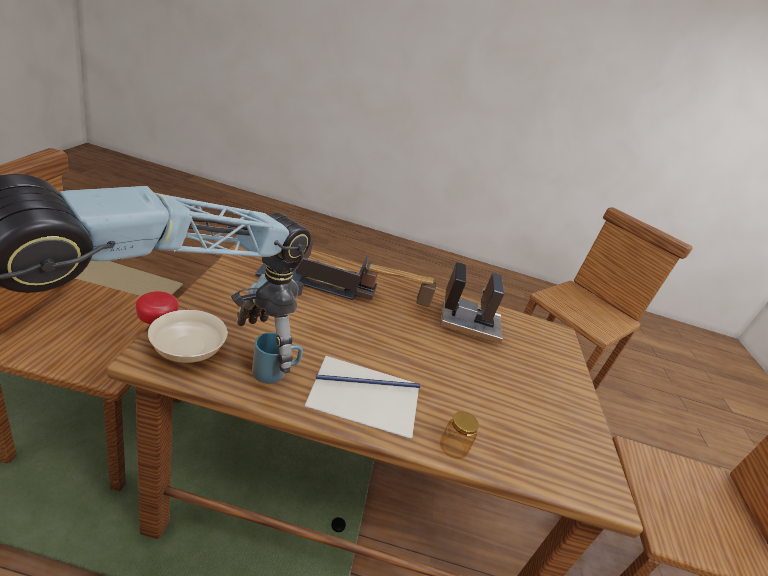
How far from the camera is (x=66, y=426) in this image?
1.67 m

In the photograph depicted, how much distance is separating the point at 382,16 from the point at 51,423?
285.2 cm

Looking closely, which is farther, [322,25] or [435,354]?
[322,25]

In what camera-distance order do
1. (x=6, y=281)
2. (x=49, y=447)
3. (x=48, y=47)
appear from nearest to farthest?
(x=6, y=281)
(x=49, y=447)
(x=48, y=47)

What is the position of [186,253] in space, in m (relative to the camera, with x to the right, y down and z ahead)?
(-1.172, -0.205, 2.807)

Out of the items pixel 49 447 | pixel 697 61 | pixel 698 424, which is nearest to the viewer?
pixel 49 447

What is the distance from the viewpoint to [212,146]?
3631 millimetres

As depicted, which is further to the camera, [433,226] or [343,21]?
[433,226]

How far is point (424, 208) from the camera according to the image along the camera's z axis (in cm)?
361.5

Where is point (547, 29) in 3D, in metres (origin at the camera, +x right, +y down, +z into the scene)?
(1.013, -1.601, 2.930)

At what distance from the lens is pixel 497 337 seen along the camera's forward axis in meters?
1.49

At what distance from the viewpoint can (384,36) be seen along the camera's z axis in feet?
10.12

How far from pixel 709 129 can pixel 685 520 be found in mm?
2665

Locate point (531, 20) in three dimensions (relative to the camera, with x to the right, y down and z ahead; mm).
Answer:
(910, -1651, 2920)

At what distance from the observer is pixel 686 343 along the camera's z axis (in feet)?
11.34

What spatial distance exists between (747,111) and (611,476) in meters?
2.97

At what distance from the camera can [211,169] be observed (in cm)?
372.5

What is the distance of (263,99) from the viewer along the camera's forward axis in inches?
133.87

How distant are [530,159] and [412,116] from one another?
34.68 inches

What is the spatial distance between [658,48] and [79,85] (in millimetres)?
3993

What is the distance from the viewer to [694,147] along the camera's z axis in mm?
3127

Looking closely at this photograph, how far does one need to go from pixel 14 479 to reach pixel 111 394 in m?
0.54

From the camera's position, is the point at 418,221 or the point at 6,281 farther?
the point at 418,221
